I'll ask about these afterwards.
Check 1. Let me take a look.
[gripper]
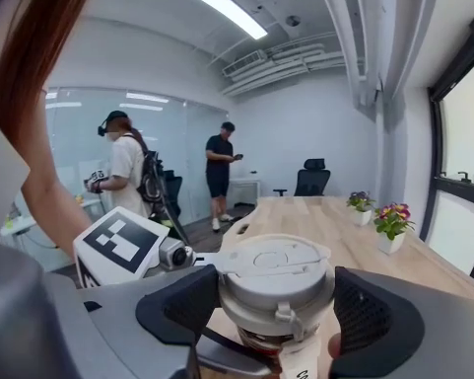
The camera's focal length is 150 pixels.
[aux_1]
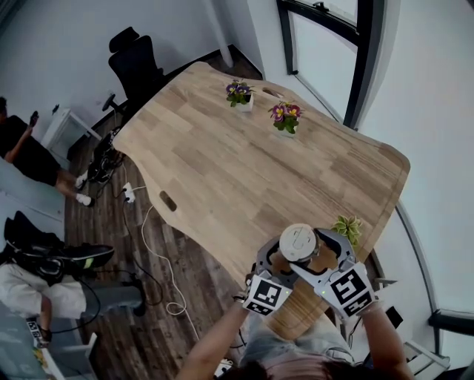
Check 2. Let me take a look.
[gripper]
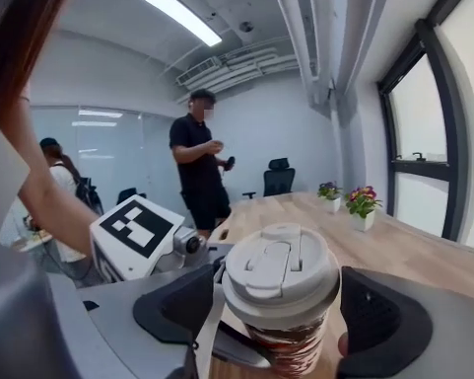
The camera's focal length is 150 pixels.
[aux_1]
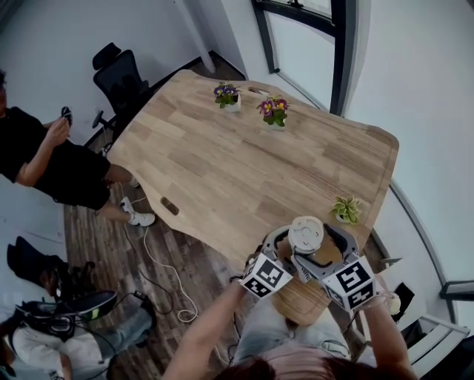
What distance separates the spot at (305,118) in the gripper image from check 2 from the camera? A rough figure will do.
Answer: approx. 2.3 metres
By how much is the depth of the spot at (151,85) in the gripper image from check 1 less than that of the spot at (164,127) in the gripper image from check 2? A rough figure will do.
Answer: 0.8 metres
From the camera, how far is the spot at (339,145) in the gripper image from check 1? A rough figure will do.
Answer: approx. 2.1 metres
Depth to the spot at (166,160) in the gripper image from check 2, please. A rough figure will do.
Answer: approx. 3.1 metres
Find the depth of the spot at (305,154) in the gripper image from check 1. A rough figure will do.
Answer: approx. 2.5 metres
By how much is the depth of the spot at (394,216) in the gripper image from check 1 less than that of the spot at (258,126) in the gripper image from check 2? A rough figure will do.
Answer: 2.5 metres
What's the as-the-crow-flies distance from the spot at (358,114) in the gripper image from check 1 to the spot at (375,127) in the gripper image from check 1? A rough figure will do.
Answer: approx. 0.4 metres
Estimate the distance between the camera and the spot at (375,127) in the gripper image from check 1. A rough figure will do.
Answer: approx. 1.6 metres
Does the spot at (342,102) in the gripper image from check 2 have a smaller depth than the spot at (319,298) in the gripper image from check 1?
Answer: no
